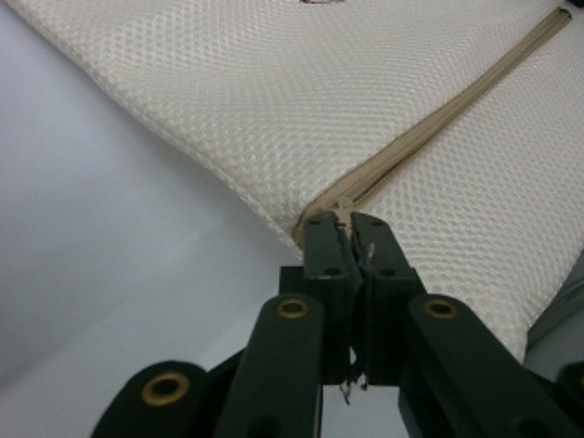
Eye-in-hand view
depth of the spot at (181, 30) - 205 millimetres.
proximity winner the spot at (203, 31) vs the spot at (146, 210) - The spot at (146, 210).
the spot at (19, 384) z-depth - 125 millimetres.
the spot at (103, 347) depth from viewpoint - 135 millimetres.
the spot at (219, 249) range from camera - 161 millimetres.
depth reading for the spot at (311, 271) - 80 millimetres.
